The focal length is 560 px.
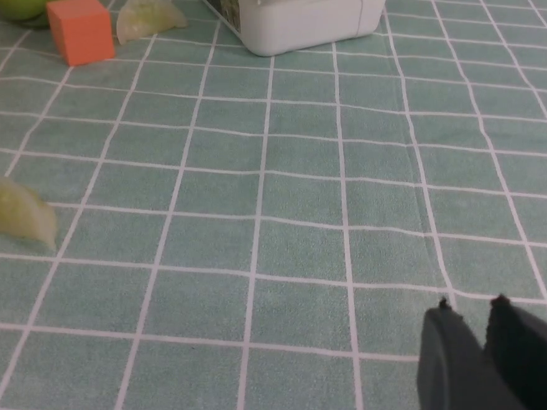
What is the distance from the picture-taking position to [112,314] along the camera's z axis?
0.260 m

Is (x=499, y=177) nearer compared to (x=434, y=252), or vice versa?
(x=434, y=252)

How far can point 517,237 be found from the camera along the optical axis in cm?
31.8

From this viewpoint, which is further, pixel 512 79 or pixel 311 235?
pixel 512 79

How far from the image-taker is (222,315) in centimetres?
26.4

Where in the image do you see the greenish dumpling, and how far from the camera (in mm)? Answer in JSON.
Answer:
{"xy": [0, 209], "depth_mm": 281}

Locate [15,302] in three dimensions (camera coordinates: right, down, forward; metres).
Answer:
(-0.121, 0.046, 0.261)

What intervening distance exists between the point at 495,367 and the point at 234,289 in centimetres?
18.5

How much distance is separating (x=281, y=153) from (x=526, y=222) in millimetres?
147

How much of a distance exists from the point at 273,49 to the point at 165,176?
0.539 feet

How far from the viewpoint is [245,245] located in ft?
0.976

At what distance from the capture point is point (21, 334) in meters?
0.249

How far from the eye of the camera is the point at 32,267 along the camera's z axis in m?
0.277

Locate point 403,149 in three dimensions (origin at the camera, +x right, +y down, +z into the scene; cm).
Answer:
(8.4, -3.6, 37.1)

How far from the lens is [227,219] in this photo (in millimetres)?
311

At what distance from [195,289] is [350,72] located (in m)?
0.239

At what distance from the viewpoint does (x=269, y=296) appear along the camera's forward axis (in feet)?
0.899

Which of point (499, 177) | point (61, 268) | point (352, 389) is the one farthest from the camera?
point (499, 177)
